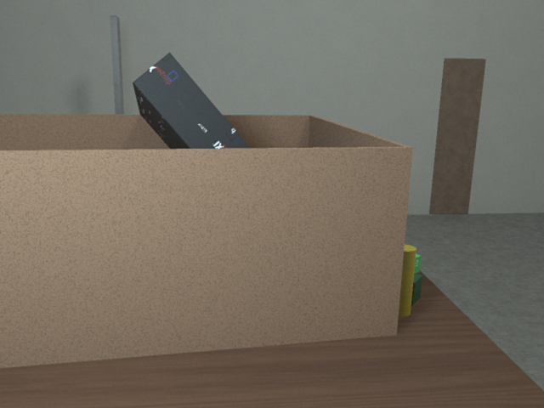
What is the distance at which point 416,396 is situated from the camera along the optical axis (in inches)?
19.66

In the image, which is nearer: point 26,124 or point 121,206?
point 121,206

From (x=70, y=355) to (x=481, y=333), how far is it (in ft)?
1.518

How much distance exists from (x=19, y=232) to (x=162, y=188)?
0.461ft

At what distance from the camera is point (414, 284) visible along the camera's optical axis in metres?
0.685

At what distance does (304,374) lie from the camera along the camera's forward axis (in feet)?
1.745

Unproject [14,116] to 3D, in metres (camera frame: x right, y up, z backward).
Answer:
(-0.411, 0.140, -0.839)

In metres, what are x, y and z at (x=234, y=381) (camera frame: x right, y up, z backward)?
(-0.037, -0.174, -0.518)

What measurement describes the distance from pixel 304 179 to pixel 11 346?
1.116 ft

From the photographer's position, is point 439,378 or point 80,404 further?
point 439,378

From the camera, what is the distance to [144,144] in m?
0.889

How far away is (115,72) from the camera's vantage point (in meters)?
2.794

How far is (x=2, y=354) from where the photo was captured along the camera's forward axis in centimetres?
52.9

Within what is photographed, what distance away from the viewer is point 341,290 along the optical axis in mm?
586

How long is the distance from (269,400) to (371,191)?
9.31 inches

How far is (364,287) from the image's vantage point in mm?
591

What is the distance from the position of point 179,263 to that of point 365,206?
0.206 metres

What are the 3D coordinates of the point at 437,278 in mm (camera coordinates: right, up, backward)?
(867, -390, -2761)

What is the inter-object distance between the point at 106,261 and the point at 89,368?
0.367ft

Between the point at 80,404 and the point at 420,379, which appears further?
the point at 420,379

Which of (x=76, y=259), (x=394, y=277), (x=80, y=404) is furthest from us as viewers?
(x=394, y=277)

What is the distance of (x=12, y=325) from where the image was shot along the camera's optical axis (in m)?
0.523

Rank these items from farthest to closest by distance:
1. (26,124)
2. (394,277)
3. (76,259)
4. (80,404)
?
(26,124) → (394,277) → (76,259) → (80,404)
